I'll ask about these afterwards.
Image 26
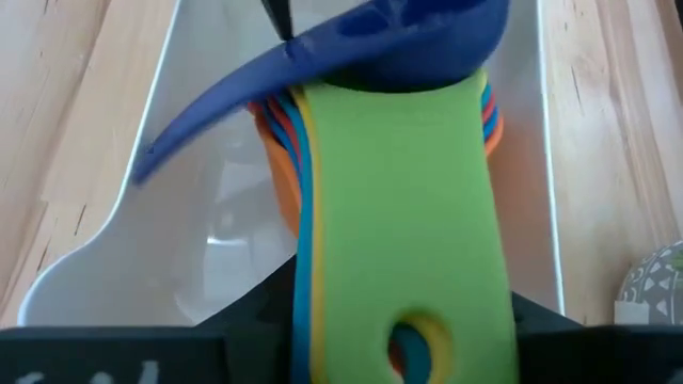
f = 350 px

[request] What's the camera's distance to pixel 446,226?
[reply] 6.4 cm
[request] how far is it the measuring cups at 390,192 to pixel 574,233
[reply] 18.7 cm
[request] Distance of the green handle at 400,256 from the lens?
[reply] 6.2 cm
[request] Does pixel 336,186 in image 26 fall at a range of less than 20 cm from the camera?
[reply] yes
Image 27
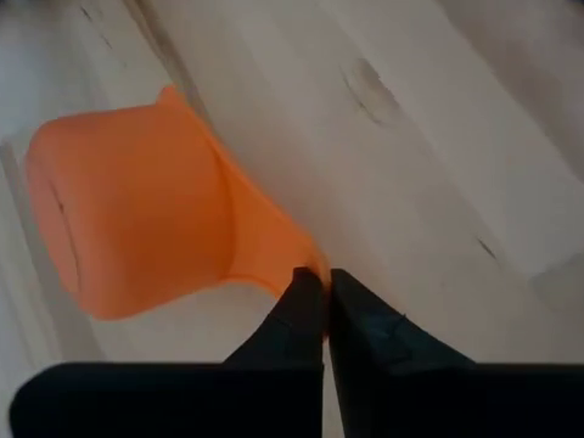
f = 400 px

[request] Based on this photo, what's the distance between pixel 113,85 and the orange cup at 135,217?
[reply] 15.5 cm
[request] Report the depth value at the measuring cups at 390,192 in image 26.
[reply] 6.6 cm
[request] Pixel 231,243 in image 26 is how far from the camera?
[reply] 16.7 cm
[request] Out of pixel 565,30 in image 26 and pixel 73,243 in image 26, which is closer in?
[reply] pixel 73,243 in image 26
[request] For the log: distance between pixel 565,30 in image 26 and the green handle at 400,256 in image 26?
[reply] 27.3 cm
